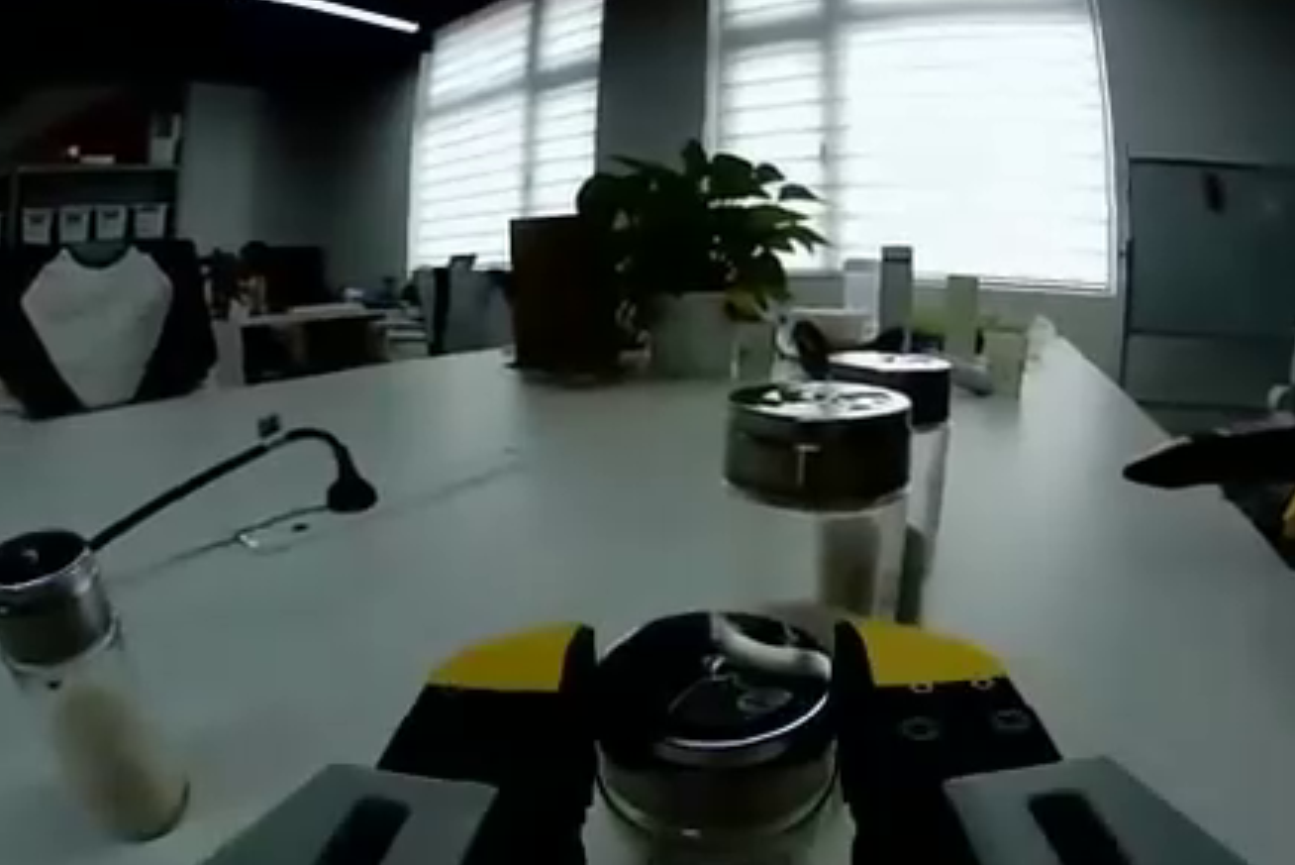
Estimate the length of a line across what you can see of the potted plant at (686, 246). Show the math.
True span ≈ 34.0 cm
Endpoints: (594, 176), (767, 307)
Apparent span = √((767 − 594)² + (307 − 176)²) = 217 px
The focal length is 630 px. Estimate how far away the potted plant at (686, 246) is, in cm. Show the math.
Distance from the camera = focal length × true span ÷ apparent span = 630 × 34.0 ÷ 217 = 98.7 cm
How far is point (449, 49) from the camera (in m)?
3.45
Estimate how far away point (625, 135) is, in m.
2.84
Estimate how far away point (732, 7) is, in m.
2.56
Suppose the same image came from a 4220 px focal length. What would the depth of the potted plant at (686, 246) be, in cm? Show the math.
Distance from the camera = focal length × true span ÷ apparent span = 4220 × 34.0 ÷ 217 = 661.2 cm
